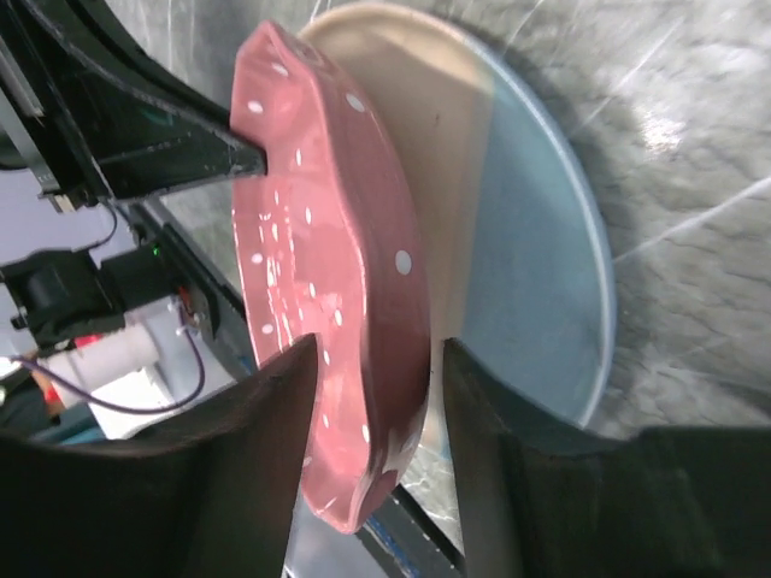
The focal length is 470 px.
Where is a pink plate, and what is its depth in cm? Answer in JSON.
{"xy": [330, 255], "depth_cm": 20.4}
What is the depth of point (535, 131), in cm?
14.9
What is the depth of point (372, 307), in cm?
12.8
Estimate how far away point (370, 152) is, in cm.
14.2
